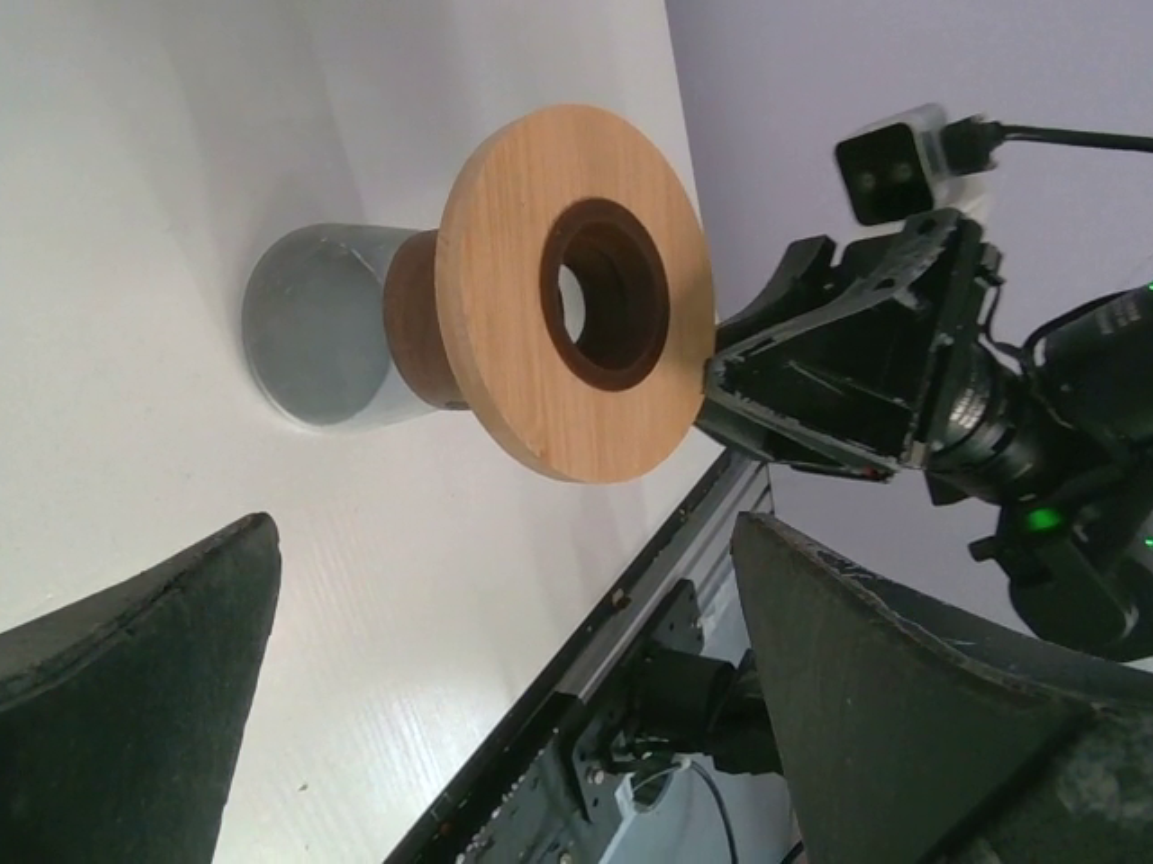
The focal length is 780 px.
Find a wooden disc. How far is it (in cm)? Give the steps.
Location: (570, 198)
Edges: (544, 110), (605, 481)
Apparent size = √((605 - 544)² + (481 - 110)²) = 376 px
True size ≈ 11.5 cm
Depth = focal length · true size / apparent size = 780 · 11.5 / 376 = 23.9 cm
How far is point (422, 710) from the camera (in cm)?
39.5
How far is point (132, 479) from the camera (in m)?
0.27
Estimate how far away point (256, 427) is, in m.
0.32
